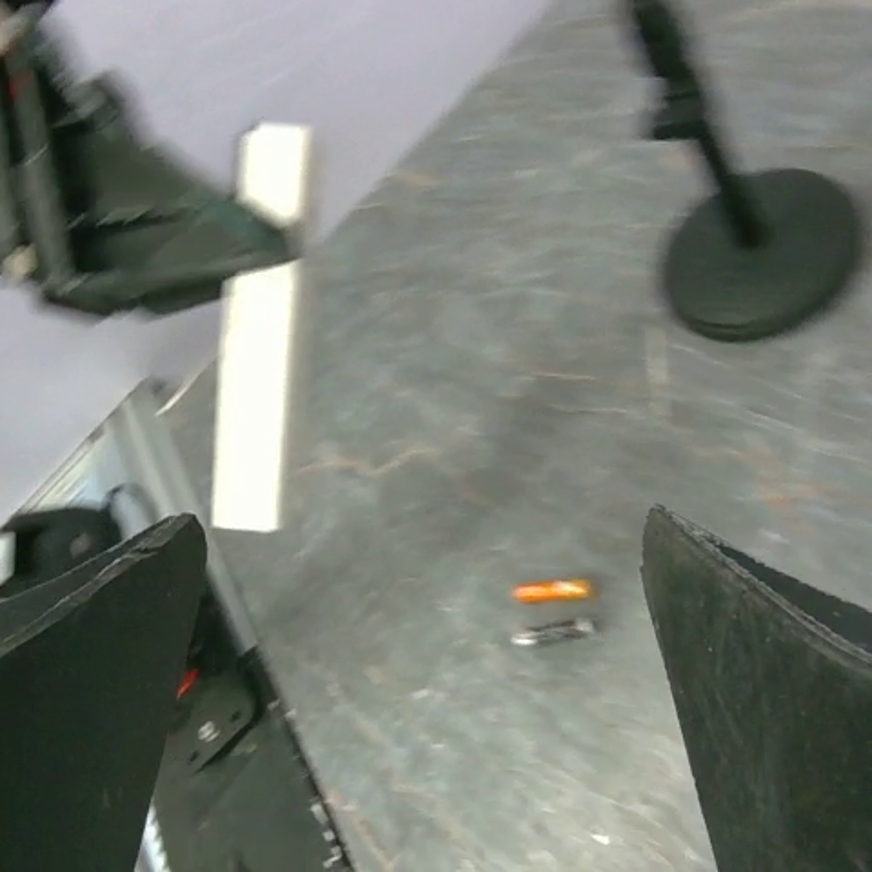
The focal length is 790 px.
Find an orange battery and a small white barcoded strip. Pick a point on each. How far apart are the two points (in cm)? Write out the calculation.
Orange battery: at (562, 589), depth: about 42.6 cm
Small white barcoded strip: at (267, 291), depth: about 29.6 cm
Difference in the image plane: about 19.1 cm
Depth difference = 42.6 - 29.6 = 13.0 cm
Distance = sqrt(difference in the image plane^2 + depth difference^2) = sqrt(19.1^2 + 13.0^2) = 23.1 cm
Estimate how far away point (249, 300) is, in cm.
29.7
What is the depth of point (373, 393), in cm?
59.6
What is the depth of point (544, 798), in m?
0.39
